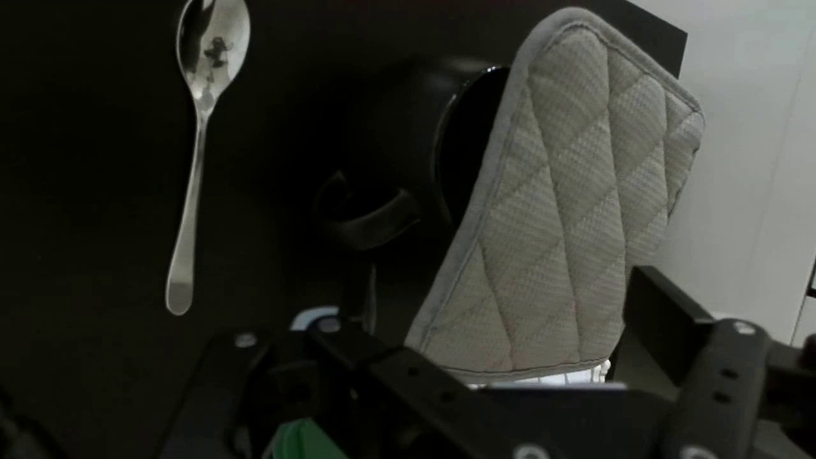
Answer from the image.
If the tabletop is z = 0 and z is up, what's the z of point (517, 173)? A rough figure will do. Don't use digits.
Twelve centimetres
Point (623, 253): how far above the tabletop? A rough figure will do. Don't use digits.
Eleven centimetres
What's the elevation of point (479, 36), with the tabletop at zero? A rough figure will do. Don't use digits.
Zero centimetres
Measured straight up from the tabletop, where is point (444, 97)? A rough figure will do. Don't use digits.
Ten centimetres
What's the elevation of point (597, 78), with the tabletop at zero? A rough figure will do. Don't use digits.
Twelve centimetres
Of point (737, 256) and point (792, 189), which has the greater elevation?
Point (792, 189)
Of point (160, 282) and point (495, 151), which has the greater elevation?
Point (495, 151)
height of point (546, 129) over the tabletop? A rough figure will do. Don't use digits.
Twelve centimetres
